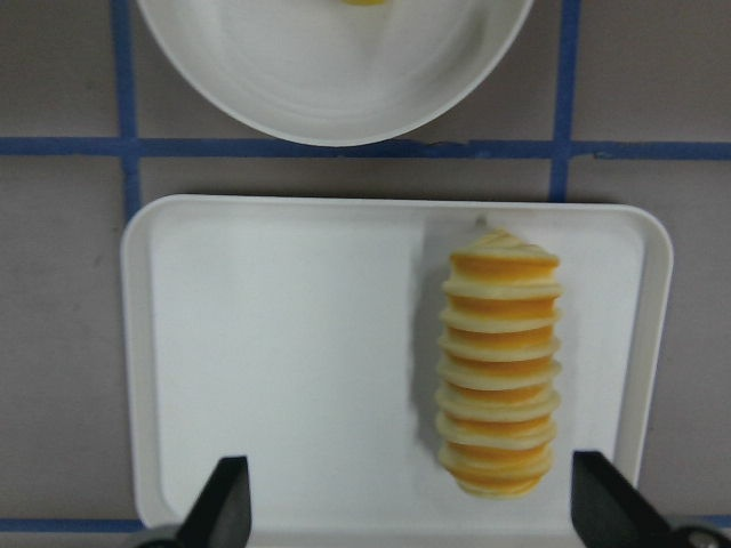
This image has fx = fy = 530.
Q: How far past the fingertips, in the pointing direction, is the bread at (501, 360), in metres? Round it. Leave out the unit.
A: 0.11
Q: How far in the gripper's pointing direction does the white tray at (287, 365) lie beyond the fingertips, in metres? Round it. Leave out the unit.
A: 0.16
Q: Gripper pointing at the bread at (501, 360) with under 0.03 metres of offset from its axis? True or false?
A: false
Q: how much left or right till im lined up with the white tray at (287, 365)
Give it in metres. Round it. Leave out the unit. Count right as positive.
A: -0.06
